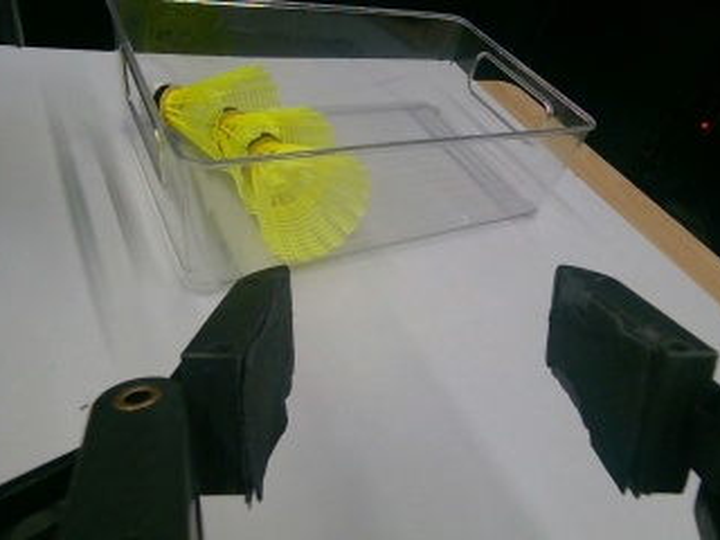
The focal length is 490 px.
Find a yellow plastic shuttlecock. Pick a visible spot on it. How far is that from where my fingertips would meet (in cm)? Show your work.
Where the fingertips would meet: at (418, 298), depth ≈ 11.2 cm
Yellow plastic shuttlecock: at (304, 194), depth ≈ 22.5 cm
Ahead = object depth − fingertip depth = 22.5 − 11.2 = 11.3 cm
Right of the fingertips ≈ -4.3 cm
Down from the fingertips ≈ -4.1 cm
Total distance = √(ahead² + right² + down²) = √(11.3² + (-4.3)² + (-4.1)²) = 12.8 cm
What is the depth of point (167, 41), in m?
0.30
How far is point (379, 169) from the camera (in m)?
0.23
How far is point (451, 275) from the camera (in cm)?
29.3
